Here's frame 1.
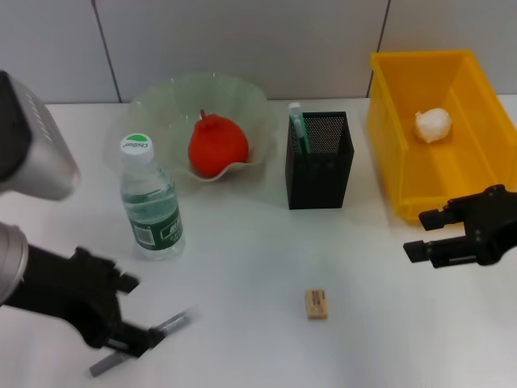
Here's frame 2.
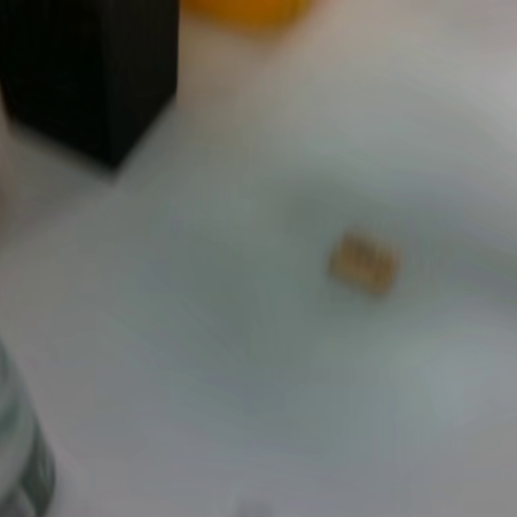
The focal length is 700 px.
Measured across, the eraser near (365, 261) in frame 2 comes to 0.03 m.
